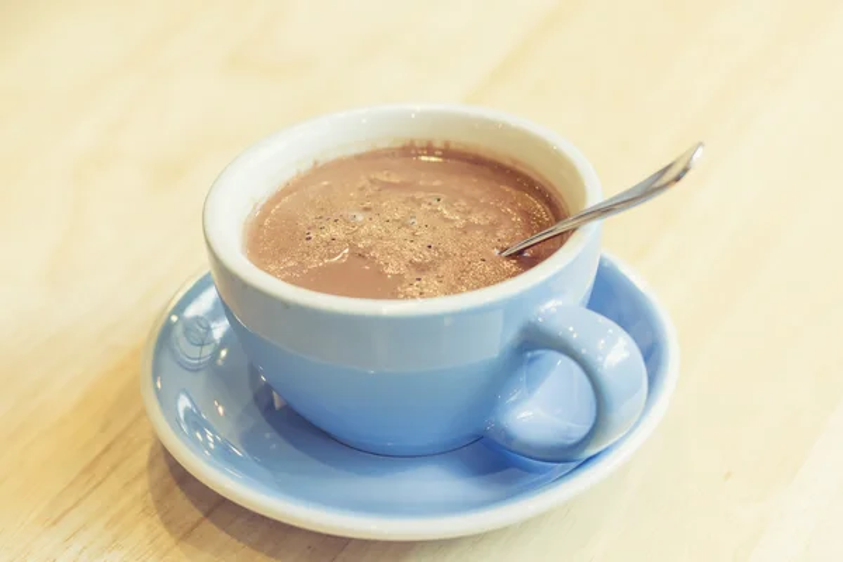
| estimated width of the blue cup @ 432,337 | 9.3 cm |
| the blue saucer @ 353,479 estimated length | 13.2 cm |
| spatial distance the blue saucer @ 353,479 to the blue cup @ 432,337 | 5.2 cm |
| the hot chocolate @ 401,225 or the blue cup @ 432,337 nearer camera | The blue cup |
| object length the hot chocolate @ 401,225 | 9.2 cm |
